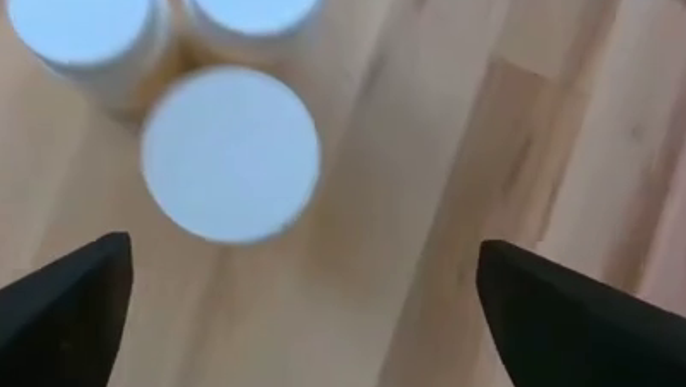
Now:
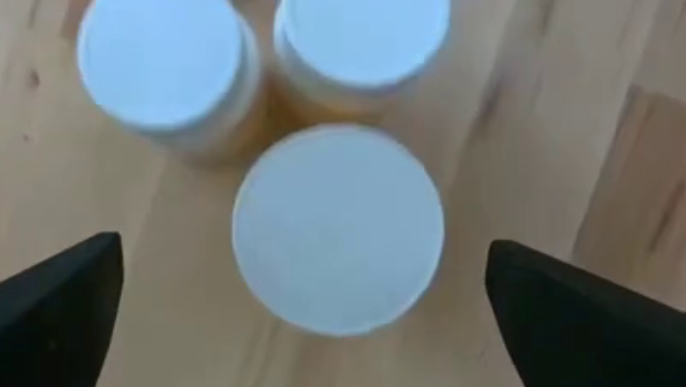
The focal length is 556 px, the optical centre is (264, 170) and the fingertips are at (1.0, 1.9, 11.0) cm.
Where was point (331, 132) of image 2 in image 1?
[229, 73]
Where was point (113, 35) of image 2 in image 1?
out of view
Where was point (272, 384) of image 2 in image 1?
[185, 312]
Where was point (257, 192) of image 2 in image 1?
[166, 126]
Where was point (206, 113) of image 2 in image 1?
[121, 55]
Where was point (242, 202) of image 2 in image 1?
[151, 135]
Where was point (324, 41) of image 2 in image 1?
out of view
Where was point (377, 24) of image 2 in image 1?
out of view
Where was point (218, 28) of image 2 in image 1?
out of view
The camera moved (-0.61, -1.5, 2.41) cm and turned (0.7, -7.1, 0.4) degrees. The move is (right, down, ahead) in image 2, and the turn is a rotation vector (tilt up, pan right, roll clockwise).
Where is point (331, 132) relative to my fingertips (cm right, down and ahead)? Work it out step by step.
Match in image 1: (229, 73)
Lens distortion: small
Corrected for the turn = (229, 73) rotated by (-0.7, 7.1, -0.4) degrees = (297, 80)
Parallax in y = 80 − 132 = -52 px
Pixels from centre = 80 − 170 = -90 px
Depth = (focal length × move down − pixels from centre × move ahead) ÷ parallax = (556 × (-1.5) − (-90) × 2.41) ÷ (-52) = (-834 − (-216.9)) ÷ (-52) = -617.1 ÷ (-52) = 11.9 cm
Right of the camera = (x − centre x) × depth ÷ focal length = (331 − 264) × 11.9 ÷ 556 = 1.4 cm
Down from the camera = (y − centre y) × depth ÷ focal length = (132 − 170) × 11.9 ÷ 556 = -0.8 cm
Offset = (right, down, depth) − fingertips = (1.4, -0.8, 11.9) − (1.0, 1.9, 11.0) = (0.4, -2.7, 0.9) cm
Between the fingers? no
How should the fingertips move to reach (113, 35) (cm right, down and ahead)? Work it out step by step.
Match in image 1: out of view, so can't triangulate
Estimated depth ≈ 11.8 cm
Right of the camera = (x − centre x) × depth ÷ focal length = (113 − 264) × 11.8 ÷ 556 = -3.2 cm
Down from the camera = (y − centre y) × depth ÷ focal length = (35 − 170) × 11.8 ÷ 556 = -2.9 cm
Offset = (right, down, depth) − fingertips = (-3.2, -2.9, 11.8) − (1.0, 1.9, 11.0) = (-4.2, -4.8, 0.8) cm
Between the fingers? no
